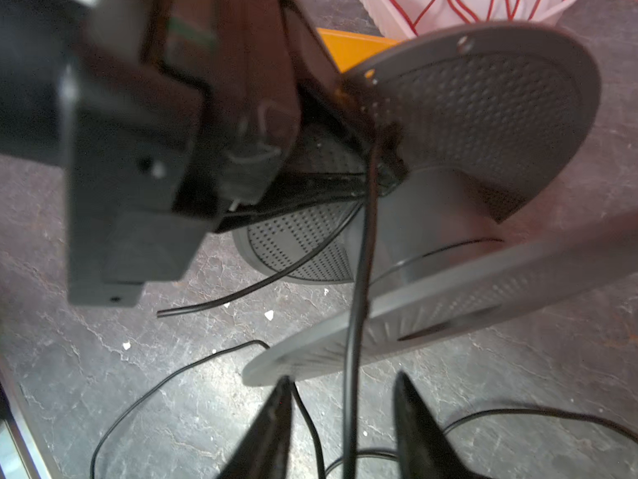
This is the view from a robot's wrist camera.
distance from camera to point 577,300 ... 21.3 cm.
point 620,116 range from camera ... 23.8 cm.
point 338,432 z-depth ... 23.6 cm.
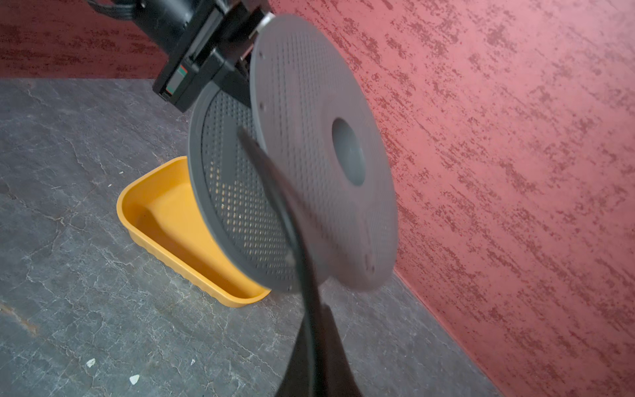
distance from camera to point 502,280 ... 45.5 cm.
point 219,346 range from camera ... 31.2 cm.
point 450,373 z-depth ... 47.8 cm.
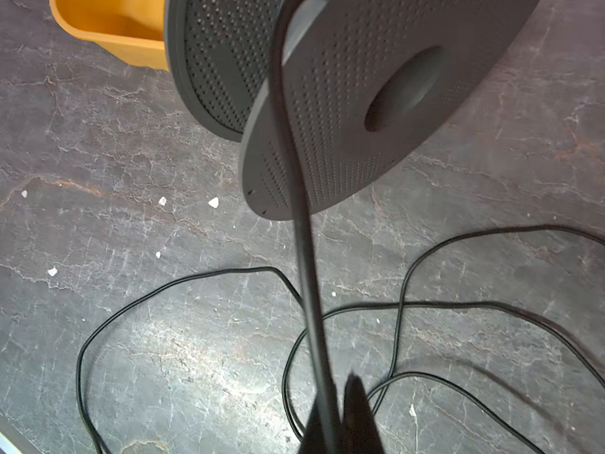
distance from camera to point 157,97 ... 34.0 cm.
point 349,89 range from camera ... 14.1 cm.
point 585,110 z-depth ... 24.9 cm.
